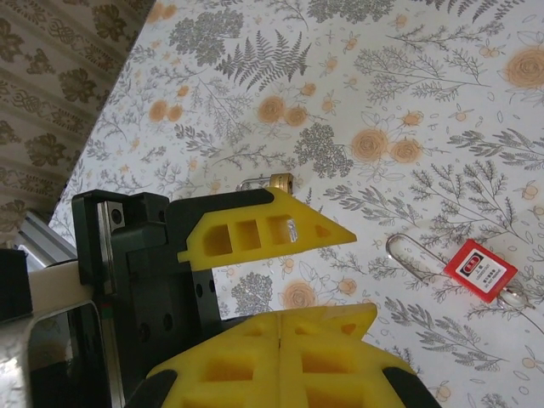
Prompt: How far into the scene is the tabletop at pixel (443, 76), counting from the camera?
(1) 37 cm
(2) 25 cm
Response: (1) 37 cm

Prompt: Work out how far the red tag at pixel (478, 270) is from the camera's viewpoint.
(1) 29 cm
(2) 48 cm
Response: (1) 29 cm

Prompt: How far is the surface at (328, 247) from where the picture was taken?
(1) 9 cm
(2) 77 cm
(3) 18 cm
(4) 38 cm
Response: (4) 38 cm

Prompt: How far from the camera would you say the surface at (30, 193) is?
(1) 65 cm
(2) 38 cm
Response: (1) 65 cm

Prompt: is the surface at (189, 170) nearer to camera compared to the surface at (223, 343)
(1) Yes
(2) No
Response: (2) No

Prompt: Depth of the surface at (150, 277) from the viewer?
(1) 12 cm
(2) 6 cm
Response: (1) 12 cm

